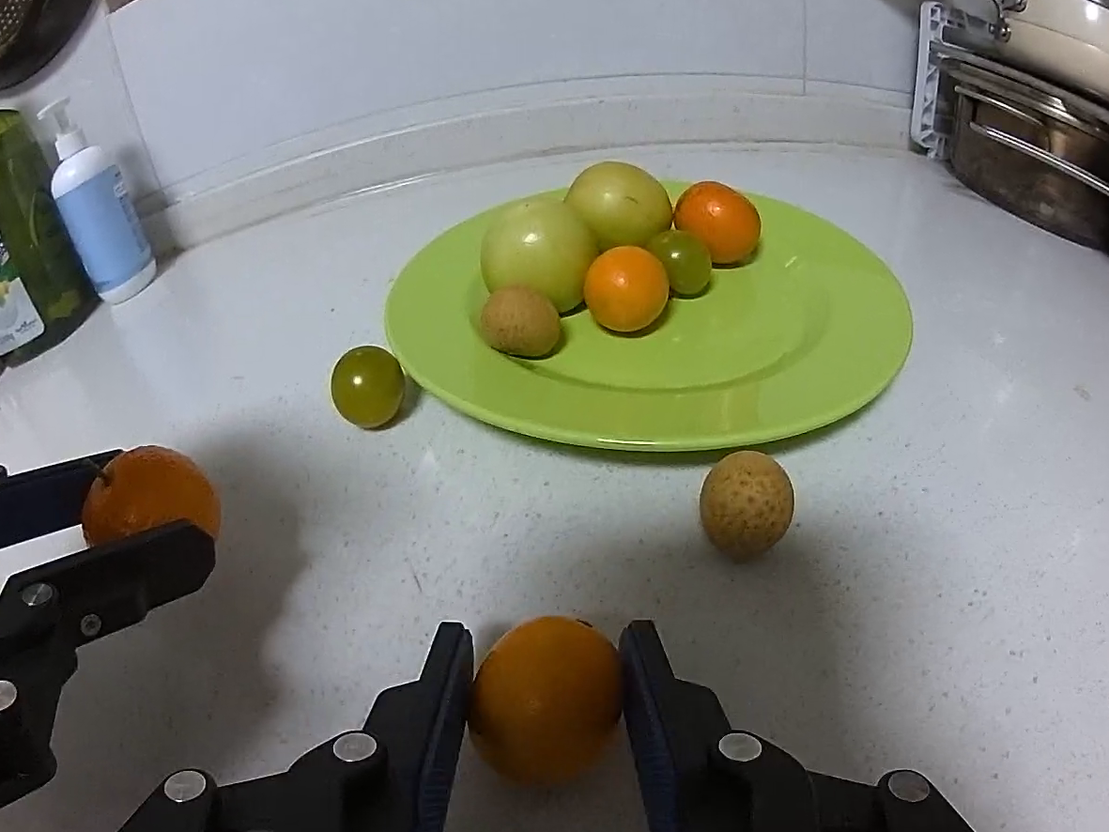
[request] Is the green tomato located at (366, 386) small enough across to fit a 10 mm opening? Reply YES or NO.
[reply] NO
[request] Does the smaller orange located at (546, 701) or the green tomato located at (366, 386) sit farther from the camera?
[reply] the green tomato
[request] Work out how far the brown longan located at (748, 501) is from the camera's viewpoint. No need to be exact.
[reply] about 136 mm
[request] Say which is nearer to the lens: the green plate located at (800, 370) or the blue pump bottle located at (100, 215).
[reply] the green plate
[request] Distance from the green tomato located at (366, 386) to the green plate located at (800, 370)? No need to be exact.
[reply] about 147 mm
